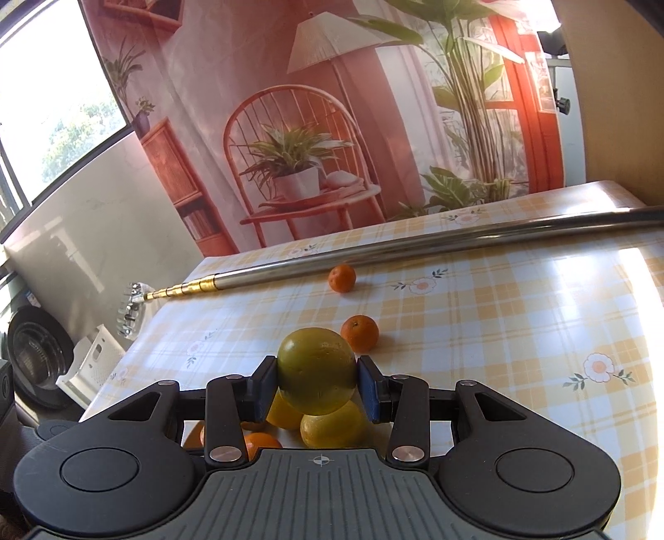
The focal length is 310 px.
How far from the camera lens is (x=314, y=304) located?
39.8cm

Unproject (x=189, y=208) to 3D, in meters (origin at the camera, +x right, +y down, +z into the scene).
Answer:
(-0.453, -0.290, 1.015)

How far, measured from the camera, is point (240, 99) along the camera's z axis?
2.327ft

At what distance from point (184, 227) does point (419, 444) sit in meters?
1.416

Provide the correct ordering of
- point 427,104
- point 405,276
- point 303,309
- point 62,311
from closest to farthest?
1. point 405,276
2. point 303,309
3. point 427,104
4. point 62,311

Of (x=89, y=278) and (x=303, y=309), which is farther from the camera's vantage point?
(x=89, y=278)

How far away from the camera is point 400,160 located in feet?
2.321

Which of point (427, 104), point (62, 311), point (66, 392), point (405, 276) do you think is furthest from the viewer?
point (62, 311)

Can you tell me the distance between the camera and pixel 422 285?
1.128ft

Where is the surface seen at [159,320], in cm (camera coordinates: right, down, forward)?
(-30.4, 5.9, 54.6)

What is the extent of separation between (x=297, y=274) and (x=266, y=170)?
19.95 inches

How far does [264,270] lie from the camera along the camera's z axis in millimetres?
483

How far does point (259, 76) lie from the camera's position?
651 millimetres

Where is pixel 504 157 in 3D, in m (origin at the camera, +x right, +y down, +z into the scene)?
(0.436, -0.311, 0.583)

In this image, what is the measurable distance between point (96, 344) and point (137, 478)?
1.338m

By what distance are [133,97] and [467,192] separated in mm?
1089

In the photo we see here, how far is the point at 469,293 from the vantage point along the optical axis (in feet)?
0.991

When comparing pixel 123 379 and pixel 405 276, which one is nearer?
pixel 405 276

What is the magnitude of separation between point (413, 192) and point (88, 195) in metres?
1.305

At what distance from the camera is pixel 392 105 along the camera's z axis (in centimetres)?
61.8

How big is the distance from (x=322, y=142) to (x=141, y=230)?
0.944 meters

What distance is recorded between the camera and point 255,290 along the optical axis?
0.488 metres

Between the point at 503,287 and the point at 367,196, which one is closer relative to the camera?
the point at 503,287
